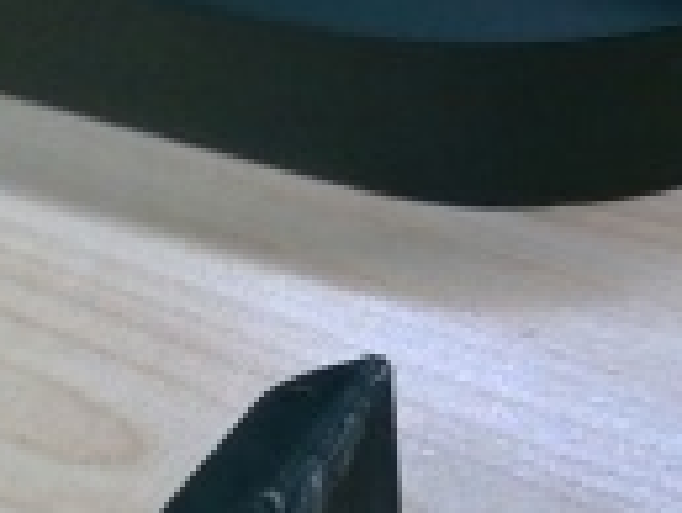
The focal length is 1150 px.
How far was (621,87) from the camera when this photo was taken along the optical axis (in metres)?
0.136

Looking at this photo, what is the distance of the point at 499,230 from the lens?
6.10 inches

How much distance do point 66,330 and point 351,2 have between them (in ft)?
0.210

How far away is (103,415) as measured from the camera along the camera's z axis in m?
0.152

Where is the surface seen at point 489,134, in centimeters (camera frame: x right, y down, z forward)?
(1.9, -1.5, 14.5)

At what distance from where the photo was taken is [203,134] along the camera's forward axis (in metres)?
0.171

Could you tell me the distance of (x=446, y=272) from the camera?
0.153 metres

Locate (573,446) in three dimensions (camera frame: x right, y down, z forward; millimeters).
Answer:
(27, 22, 133)

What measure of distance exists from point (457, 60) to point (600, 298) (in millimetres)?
34

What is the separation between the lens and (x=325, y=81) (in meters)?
0.148

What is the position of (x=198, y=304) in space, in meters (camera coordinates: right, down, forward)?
(-0.017, 0.007, 0.159)

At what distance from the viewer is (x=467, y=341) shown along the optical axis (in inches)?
5.73

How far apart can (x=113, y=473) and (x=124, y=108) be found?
5.5cm

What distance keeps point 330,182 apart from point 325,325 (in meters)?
0.023

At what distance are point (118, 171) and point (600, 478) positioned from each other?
0.083 m

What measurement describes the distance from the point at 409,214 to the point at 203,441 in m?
0.041

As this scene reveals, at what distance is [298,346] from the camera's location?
151 mm

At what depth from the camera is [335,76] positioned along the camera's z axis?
0.147 meters
